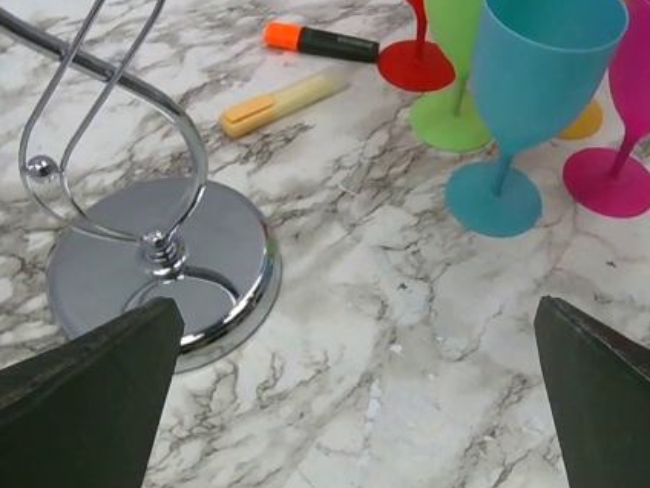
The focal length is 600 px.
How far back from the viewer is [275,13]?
59.9 cm

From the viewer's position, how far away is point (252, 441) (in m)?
0.349

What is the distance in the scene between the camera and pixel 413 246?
427mm

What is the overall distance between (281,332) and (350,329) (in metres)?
0.044

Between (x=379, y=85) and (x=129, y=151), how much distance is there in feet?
0.714

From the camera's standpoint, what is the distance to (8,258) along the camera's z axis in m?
0.427

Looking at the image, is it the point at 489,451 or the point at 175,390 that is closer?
the point at 489,451

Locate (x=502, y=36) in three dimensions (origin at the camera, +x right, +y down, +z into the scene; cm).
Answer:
(9.4, -11.1, 30.9)

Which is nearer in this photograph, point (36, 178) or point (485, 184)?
point (36, 178)

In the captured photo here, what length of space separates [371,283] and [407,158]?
0.122m

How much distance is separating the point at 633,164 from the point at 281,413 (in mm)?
341

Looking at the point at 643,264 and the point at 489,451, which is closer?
the point at 489,451

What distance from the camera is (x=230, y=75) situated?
21.26 inches

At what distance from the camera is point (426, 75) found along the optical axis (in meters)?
0.534

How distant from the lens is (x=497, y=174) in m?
0.429

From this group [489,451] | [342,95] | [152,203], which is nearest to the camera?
[489,451]

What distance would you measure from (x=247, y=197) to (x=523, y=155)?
0.225 meters

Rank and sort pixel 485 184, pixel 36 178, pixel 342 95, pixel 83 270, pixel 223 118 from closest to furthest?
pixel 36 178
pixel 83 270
pixel 485 184
pixel 223 118
pixel 342 95

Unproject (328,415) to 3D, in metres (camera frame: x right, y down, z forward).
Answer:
(0.003, 0.100, 0.356)

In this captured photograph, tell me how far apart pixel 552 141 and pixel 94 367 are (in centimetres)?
45.7

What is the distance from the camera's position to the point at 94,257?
401mm

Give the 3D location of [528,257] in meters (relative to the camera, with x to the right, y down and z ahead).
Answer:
(0.146, 0.009, 0.419)

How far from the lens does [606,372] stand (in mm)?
100
